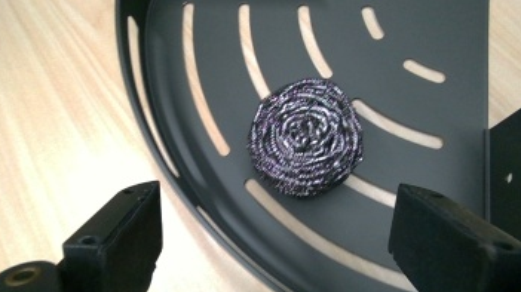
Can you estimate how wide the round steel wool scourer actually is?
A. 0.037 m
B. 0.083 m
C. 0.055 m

C

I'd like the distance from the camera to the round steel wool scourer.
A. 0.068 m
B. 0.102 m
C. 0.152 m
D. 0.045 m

C

